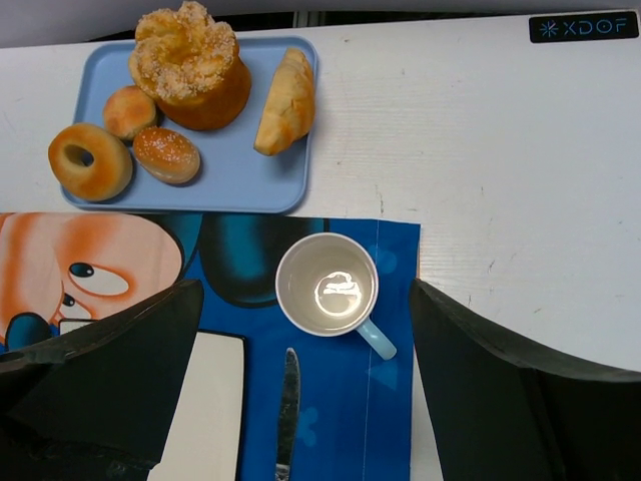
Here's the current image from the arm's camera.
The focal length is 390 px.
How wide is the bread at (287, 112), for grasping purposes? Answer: roughly 51 millimetres
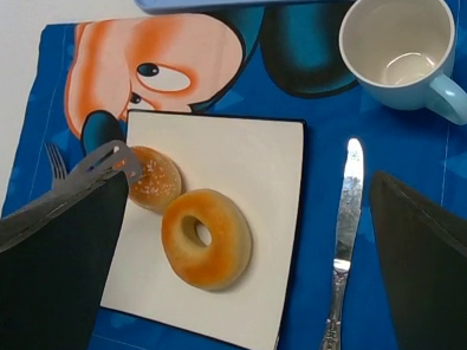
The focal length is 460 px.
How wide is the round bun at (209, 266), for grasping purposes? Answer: roughly 85 millimetres
